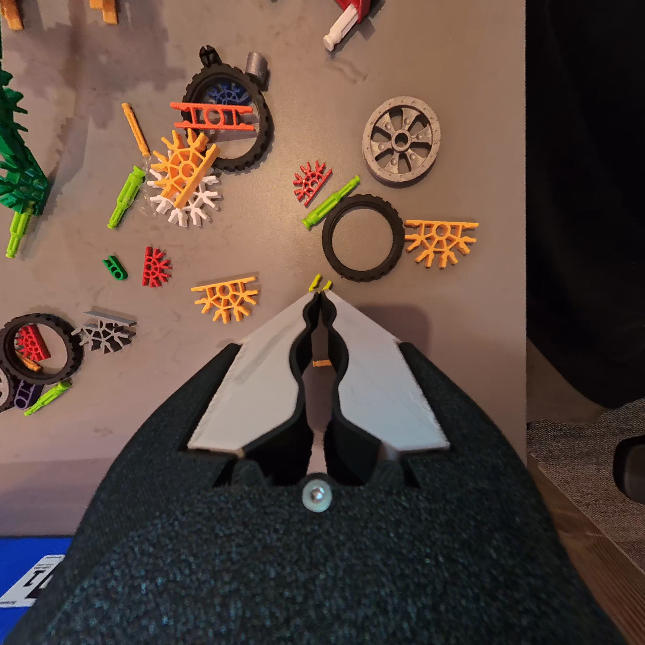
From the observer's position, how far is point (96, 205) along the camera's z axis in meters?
0.15

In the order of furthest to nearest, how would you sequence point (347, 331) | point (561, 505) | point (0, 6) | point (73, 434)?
point (561, 505), point (73, 434), point (0, 6), point (347, 331)

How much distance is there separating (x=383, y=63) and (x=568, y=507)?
0.78 metres

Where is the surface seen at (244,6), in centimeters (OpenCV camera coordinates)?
(-3.8, -15.4, 13.2)

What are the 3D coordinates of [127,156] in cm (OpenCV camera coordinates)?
(-10.7, -9.1, 14.8)

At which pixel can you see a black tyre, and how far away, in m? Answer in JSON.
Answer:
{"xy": [359, 237], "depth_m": 0.151}

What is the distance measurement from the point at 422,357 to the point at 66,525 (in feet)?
0.93

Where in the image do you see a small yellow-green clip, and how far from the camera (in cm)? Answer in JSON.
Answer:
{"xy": [316, 281], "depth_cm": 15.4}

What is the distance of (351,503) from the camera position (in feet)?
0.16

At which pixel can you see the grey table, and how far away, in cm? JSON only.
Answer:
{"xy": [454, 349], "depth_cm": 16.1}

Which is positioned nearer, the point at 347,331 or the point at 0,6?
the point at 347,331

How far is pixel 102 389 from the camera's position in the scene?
0.18 m

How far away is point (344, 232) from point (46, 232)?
17.3cm

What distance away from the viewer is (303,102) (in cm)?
13.9

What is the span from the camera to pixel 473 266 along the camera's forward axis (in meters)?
0.15

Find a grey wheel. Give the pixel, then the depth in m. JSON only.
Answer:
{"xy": [401, 139], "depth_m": 0.140}

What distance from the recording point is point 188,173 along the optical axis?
0.462ft

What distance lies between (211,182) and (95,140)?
67 millimetres

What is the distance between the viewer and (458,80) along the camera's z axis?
134 mm

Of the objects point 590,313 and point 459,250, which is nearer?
point 459,250

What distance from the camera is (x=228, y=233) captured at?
0.505 feet
